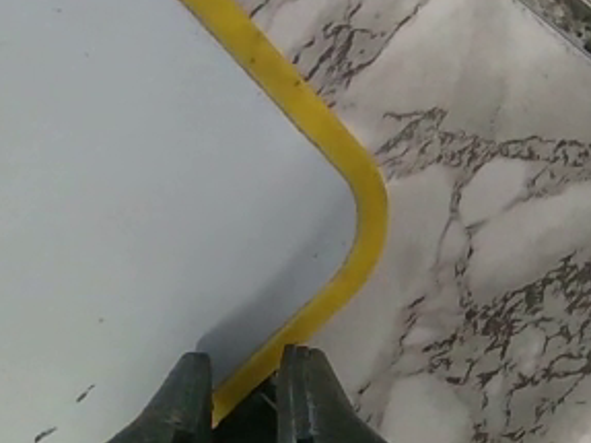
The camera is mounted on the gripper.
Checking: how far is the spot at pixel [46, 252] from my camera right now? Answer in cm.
That's 16 cm.

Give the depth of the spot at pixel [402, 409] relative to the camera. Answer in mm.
Approximately 176 mm.

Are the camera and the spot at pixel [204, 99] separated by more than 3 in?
yes

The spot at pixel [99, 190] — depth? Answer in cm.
The spot at pixel [99, 190] sits about 16 cm away.

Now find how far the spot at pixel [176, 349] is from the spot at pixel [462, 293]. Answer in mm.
roughly 62 mm

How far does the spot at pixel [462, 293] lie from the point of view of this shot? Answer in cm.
The camera is 18 cm from the spot at pixel [462, 293].

